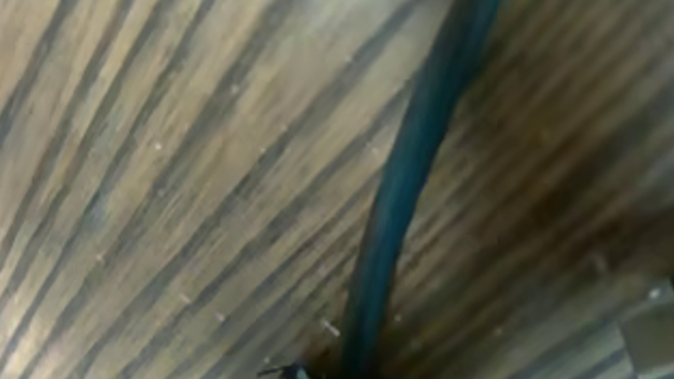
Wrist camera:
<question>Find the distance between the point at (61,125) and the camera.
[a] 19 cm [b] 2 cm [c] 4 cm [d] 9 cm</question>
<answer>[d]</answer>
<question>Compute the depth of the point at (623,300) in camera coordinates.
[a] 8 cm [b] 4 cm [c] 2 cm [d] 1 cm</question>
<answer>[a]</answer>
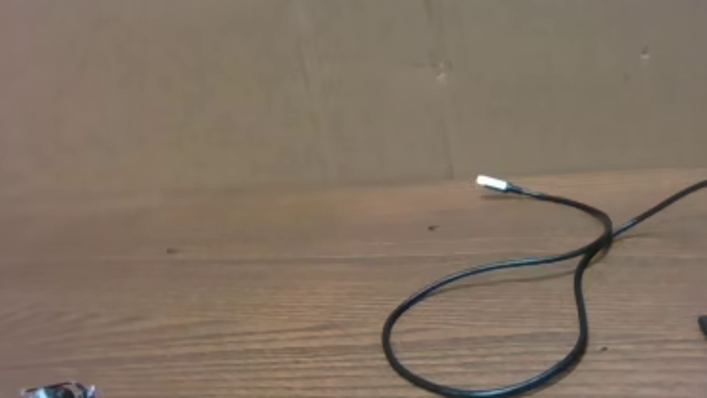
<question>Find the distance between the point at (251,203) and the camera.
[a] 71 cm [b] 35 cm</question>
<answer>[a]</answer>
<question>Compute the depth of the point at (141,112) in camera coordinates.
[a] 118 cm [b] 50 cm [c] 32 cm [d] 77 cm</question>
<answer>[d]</answer>
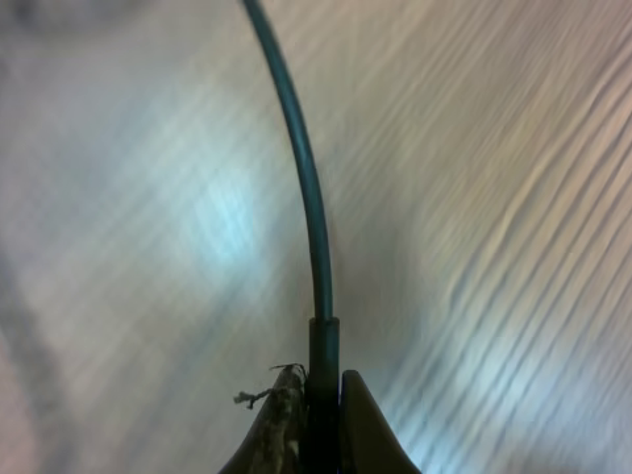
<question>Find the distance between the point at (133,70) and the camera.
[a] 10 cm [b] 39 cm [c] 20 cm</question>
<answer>[c]</answer>
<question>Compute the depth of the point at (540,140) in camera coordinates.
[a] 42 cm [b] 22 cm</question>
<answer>[b]</answer>
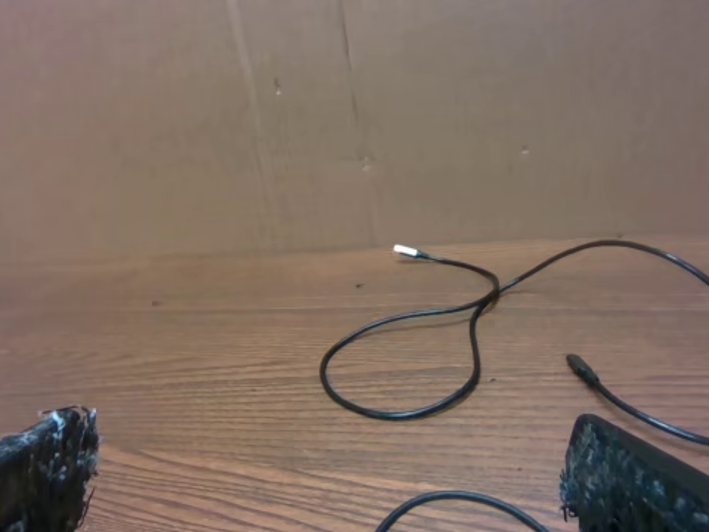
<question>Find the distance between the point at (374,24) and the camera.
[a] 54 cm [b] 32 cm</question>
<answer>[a]</answer>
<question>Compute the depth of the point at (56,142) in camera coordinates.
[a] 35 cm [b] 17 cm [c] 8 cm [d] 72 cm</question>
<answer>[d]</answer>
